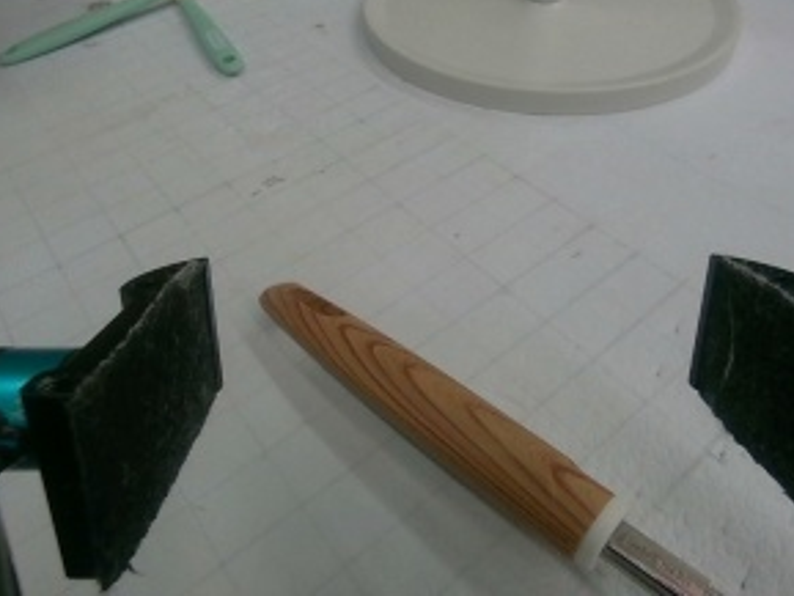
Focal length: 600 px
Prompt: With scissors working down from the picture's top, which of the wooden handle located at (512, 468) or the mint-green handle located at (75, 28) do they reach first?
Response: The mint-green handle

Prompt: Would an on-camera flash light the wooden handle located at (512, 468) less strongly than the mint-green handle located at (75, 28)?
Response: No

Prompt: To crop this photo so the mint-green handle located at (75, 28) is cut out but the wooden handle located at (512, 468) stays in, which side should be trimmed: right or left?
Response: Left

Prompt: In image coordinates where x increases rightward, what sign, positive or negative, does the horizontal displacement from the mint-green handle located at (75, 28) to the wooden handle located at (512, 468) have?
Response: Positive

